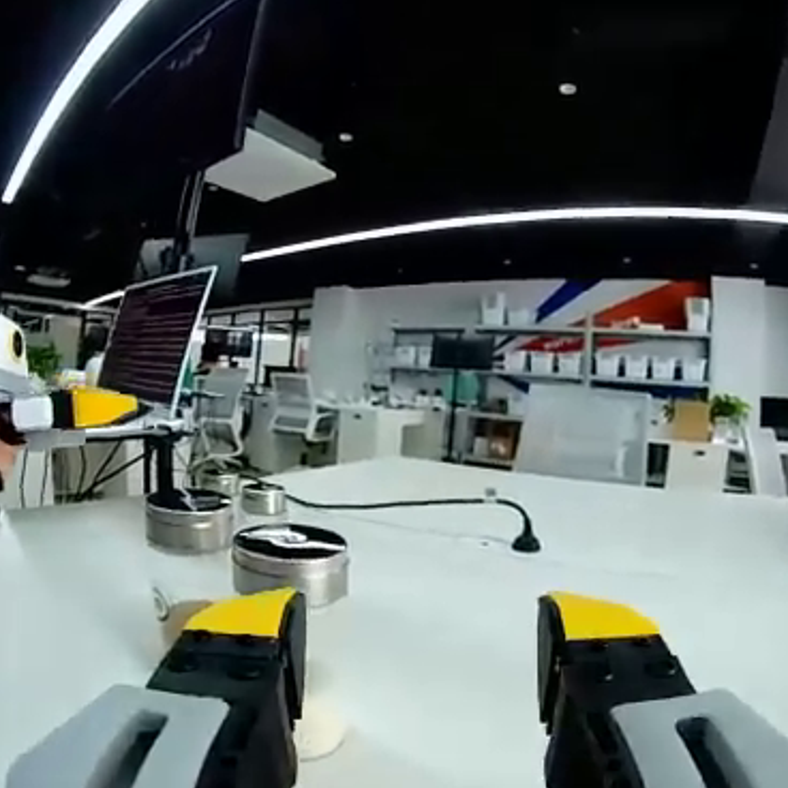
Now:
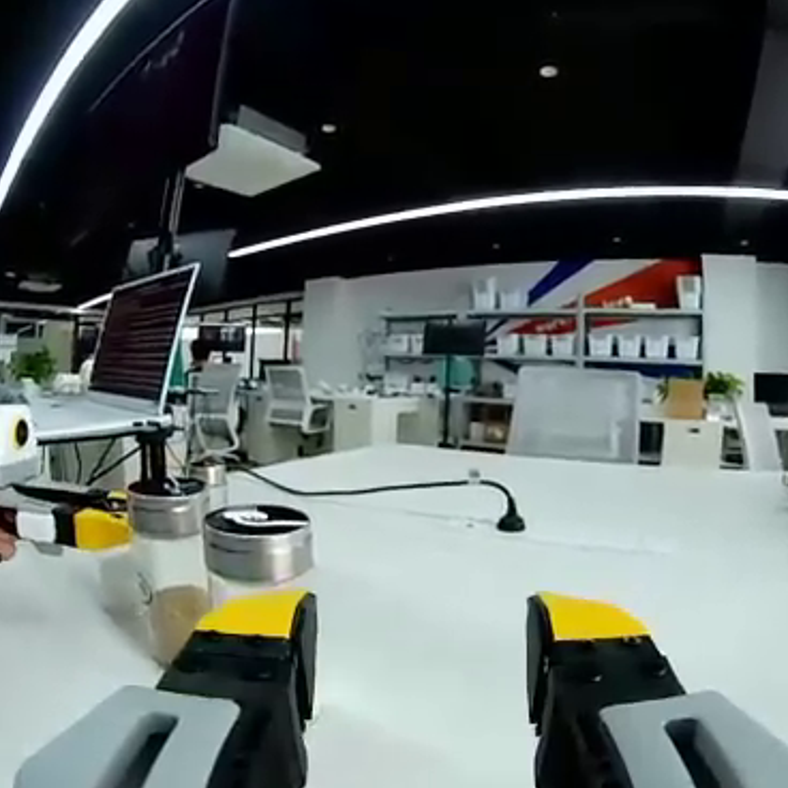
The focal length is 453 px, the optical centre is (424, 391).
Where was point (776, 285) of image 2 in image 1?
[784, 310]
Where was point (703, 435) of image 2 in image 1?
[708, 458]
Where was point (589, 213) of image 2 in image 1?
[601, 231]
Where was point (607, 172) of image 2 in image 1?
[620, 191]
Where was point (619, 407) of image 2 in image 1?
[627, 428]
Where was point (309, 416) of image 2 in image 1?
[314, 424]
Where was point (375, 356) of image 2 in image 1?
[382, 367]
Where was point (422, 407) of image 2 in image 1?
[428, 420]
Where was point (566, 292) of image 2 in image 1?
[574, 310]
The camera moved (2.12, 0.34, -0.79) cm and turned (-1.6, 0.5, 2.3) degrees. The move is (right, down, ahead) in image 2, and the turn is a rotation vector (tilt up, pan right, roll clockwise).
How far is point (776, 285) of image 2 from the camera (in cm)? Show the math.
Same point in image 1: (784, 310)
Lens distortion: too large to triangulate
Estimated depth ≈ 383.2 cm
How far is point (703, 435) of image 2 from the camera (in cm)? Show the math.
Same point in image 1: (708, 458)
Lens distortion: too large to triangulate
Estimated depth ≈ 239.7 cm
